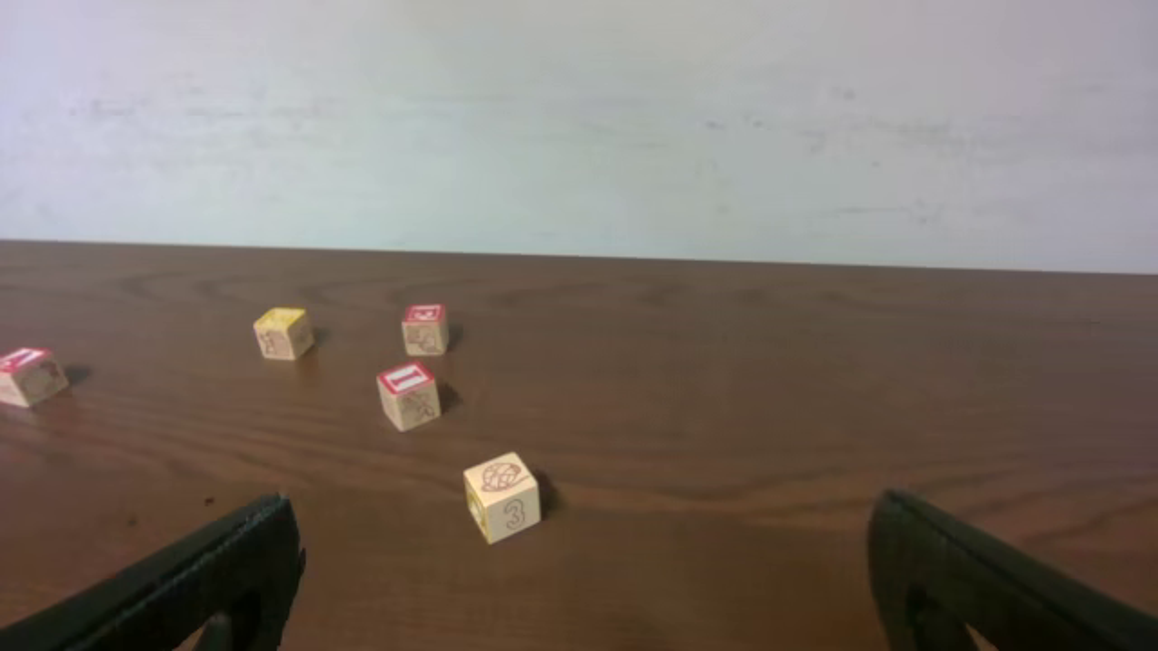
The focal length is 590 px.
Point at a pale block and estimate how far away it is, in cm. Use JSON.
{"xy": [500, 480], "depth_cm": 30.4}
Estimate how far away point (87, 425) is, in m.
0.39
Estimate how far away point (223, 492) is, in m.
0.34
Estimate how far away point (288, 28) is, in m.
0.58
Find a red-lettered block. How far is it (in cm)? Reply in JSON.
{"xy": [33, 378], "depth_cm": 41.2}
